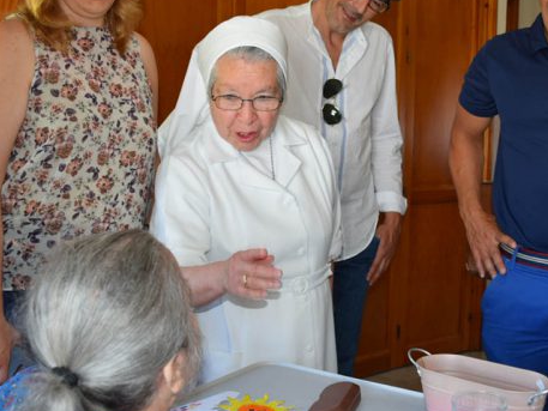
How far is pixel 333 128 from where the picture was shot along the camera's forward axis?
251cm

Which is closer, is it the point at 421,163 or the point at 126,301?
the point at 126,301

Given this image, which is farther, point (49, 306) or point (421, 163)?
point (421, 163)

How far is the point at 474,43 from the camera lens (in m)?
4.69

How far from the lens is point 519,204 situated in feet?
6.59

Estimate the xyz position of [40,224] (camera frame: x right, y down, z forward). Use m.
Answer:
(-0.52, 0.04, 1.73)

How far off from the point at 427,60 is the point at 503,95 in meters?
2.49

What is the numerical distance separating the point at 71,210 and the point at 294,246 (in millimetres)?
515

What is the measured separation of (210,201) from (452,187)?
3.09 metres

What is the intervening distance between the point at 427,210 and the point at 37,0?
3.17m

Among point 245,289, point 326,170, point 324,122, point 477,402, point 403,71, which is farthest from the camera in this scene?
point 403,71

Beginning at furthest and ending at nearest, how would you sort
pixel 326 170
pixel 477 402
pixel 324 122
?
pixel 324 122, pixel 326 170, pixel 477 402

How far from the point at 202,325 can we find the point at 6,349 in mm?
432

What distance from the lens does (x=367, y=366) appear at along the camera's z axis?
434 centimetres

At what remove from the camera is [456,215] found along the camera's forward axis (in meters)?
4.69

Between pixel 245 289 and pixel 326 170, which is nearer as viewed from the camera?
pixel 245 289

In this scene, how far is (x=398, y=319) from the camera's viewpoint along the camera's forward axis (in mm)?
4469

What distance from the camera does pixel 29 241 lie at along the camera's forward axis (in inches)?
68.5

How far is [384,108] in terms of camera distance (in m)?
2.68

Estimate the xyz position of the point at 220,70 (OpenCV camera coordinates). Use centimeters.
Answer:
(-12, -31, 178)

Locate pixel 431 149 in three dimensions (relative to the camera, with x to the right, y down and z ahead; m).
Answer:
(0.91, -0.33, 4.54)

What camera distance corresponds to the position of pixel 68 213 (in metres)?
1.74

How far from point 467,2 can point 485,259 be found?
9.62 ft
